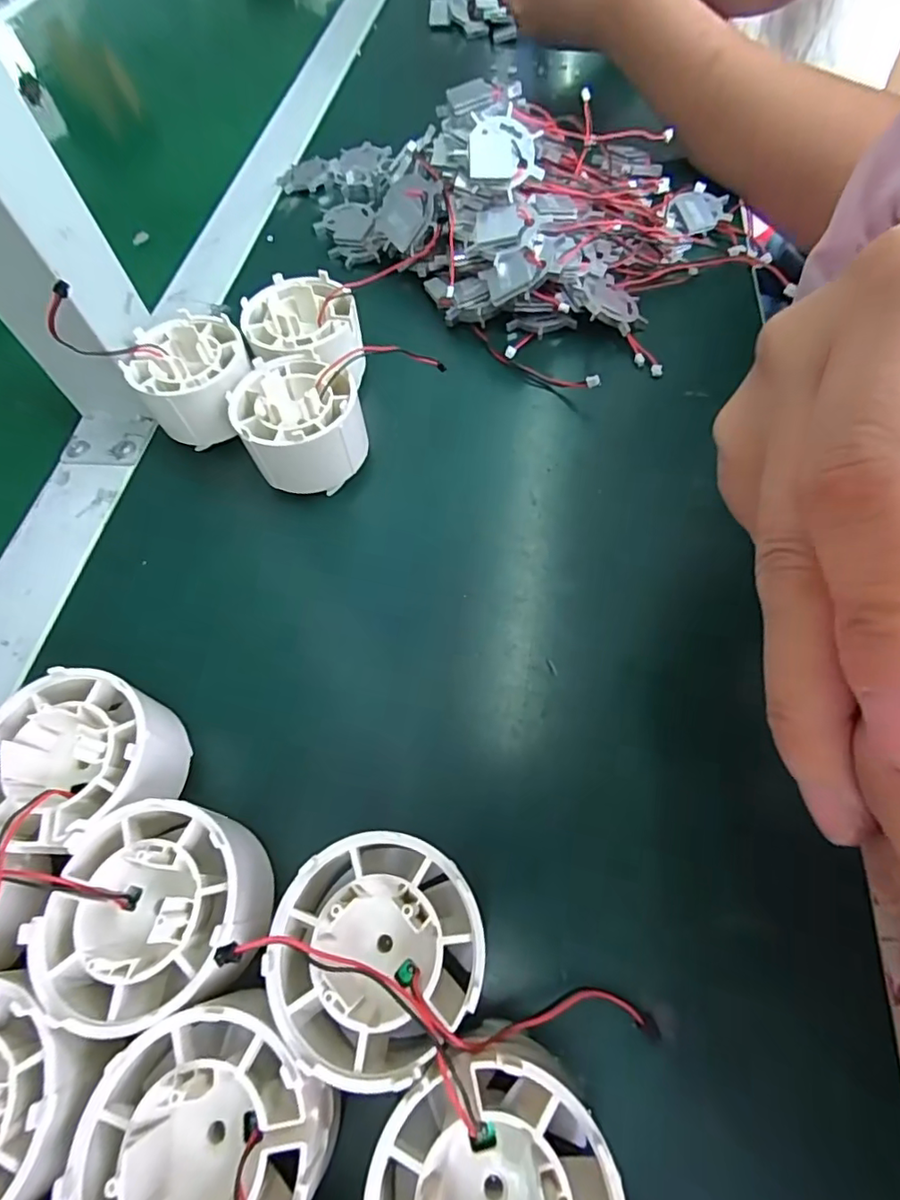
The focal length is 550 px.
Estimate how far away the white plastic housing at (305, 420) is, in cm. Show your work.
Opposite edges: (231, 424), (366, 424)
Physical size ~ 5.9 cm
Size in the image = 366 - 231 = 135 px
Distance = focal length * physical size / size in the image = 550 * 5.9 / 135 = 24.0 cm
